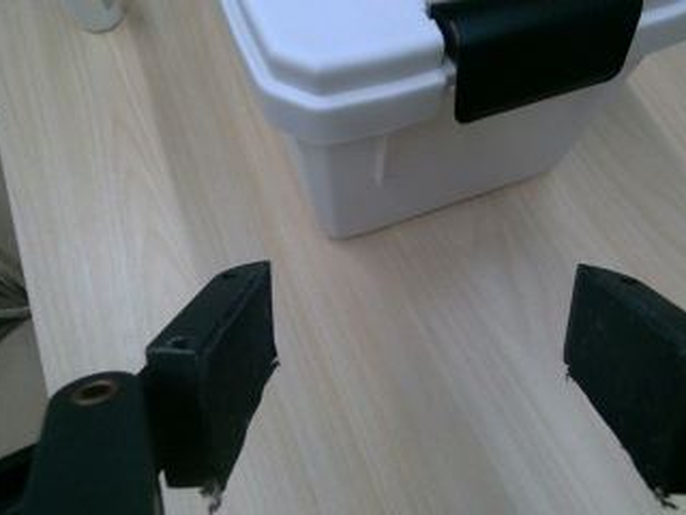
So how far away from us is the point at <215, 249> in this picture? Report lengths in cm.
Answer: 27.1 cm
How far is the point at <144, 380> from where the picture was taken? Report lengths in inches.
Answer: 2.8 in
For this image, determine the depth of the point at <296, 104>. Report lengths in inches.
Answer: 5.4 in
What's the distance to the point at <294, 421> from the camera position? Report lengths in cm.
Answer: 23.9 cm
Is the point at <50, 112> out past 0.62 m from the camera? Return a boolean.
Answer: False
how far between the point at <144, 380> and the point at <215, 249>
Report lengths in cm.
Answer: 20.6 cm
